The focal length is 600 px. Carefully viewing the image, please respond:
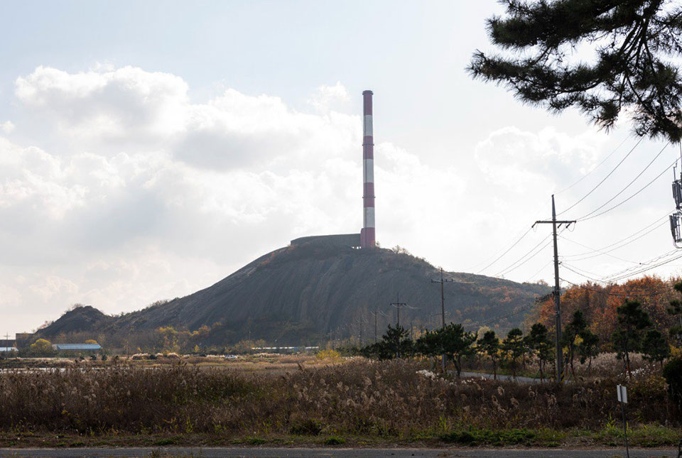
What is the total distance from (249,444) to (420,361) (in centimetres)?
3655

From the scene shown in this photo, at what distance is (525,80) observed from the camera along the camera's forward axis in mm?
13031

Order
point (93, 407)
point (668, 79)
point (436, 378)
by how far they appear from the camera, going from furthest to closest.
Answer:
point (436, 378) > point (93, 407) > point (668, 79)

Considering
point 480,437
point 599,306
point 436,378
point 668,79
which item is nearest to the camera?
point 668,79

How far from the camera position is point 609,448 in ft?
42.7

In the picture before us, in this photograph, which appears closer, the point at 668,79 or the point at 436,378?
the point at 668,79

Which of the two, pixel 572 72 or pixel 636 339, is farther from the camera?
pixel 636 339

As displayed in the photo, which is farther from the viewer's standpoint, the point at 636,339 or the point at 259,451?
the point at 636,339

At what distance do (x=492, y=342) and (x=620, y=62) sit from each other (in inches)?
1334

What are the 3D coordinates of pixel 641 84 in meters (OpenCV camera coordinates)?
(6.16, -2.97, 12.25)

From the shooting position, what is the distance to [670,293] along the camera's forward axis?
200 feet

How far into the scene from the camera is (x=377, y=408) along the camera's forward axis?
16.3 meters

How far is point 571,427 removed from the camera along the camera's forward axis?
16.5 metres

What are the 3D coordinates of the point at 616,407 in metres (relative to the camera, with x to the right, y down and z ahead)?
(8.84, 5.73, 19.12)

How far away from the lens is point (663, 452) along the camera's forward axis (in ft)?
40.8

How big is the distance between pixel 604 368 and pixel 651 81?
33248 millimetres

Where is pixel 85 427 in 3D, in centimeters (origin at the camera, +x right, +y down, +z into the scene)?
(-675, 525, 1577)

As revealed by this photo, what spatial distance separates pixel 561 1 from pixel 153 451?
11.7m

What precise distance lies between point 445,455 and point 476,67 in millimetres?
8319

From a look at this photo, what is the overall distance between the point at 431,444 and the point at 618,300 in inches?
2452

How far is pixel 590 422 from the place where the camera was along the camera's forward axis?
16875mm

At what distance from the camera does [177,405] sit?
1738 centimetres

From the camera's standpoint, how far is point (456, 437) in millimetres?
13805
